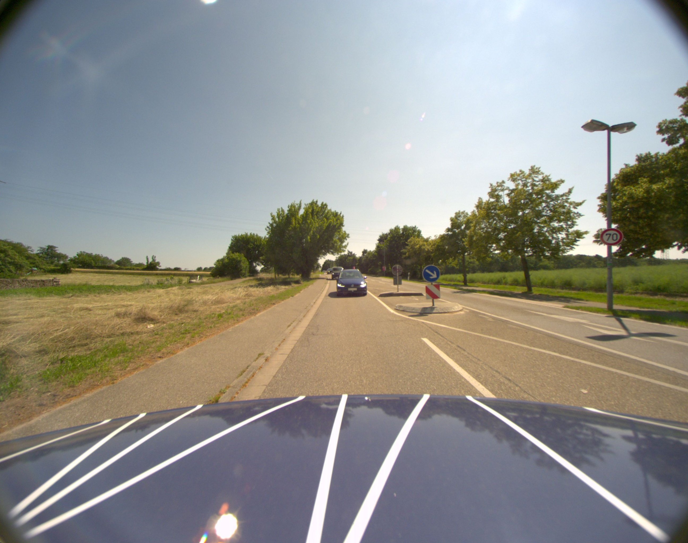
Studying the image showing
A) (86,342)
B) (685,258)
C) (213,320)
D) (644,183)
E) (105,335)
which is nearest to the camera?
(86,342)

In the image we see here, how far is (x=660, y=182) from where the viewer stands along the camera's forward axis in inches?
338

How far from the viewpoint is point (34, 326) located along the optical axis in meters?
7.54

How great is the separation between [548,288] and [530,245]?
10.9 meters

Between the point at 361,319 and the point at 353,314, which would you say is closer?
the point at 361,319

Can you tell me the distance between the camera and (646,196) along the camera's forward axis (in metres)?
7.95

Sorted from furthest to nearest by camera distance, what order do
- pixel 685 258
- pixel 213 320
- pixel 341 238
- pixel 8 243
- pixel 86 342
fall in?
pixel 8 243 → pixel 341 238 → pixel 685 258 → pixel 213 320 → pixel 86 342

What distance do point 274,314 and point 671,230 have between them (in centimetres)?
1308

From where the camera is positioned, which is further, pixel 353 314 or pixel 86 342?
pixel 353 314

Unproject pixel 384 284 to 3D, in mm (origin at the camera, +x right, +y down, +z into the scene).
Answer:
(3962, 1065, 24510)

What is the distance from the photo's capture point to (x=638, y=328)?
6.16m

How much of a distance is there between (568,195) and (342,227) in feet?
88.1

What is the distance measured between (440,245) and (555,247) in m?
12.8

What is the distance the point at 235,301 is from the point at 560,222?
20.3 m

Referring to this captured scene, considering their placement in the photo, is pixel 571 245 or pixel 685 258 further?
pixel 571 245

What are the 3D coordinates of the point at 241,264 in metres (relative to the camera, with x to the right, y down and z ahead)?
(-23.92, -2.20, 55.60)

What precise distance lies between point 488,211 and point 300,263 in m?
26.6

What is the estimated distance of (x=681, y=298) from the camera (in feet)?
45.7

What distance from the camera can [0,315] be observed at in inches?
419

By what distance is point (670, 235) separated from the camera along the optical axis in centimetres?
751

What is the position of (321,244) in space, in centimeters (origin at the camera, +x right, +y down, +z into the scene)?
(-361, -457, 3686)

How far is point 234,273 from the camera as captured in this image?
56744mm

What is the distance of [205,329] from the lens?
6451mm
